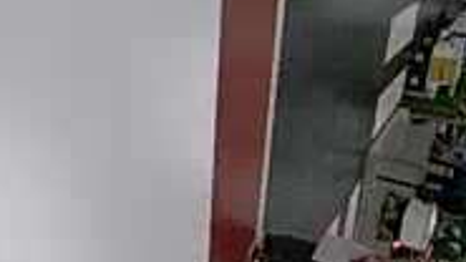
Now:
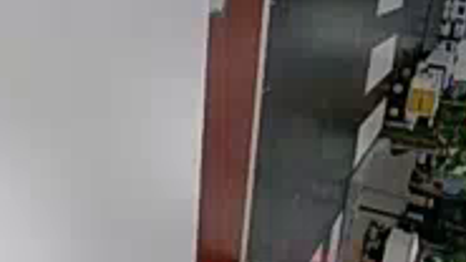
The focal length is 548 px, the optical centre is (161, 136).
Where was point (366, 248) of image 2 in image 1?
[384, 218]
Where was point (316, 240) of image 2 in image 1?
[333, 211]
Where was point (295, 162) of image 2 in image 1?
[313, 132]
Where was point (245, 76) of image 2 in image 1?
[262, 44]
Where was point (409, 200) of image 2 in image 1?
[428, 170]
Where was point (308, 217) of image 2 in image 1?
[326, 187]
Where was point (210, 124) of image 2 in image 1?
[226, 93]
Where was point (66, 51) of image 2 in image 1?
out of view
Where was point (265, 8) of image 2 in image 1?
out of view
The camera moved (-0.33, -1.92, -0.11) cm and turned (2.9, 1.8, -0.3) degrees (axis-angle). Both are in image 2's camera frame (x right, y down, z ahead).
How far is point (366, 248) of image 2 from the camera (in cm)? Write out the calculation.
Same point in image 1: (384, 218)
Lens distortion: small
Corrected for the turn = (384, 218) rotated by (-2.9, -1.8, 0.3) degrees = (366, 247)
Shift in y = 247 - 248 = -1 px, too small to triangulate
Depth ≈ 733.9 cm
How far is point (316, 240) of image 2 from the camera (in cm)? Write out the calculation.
Same point in image 1: (333, 211)
Lens distortion: small
Corrected for the turn = (333, 211) rotated by (-2.9, -1.8, 0.3) degrees = (315, 240)
Shift in x = 315 - 316 = -1 px, too small to triangulate
Depth ≈ 526.0 cm
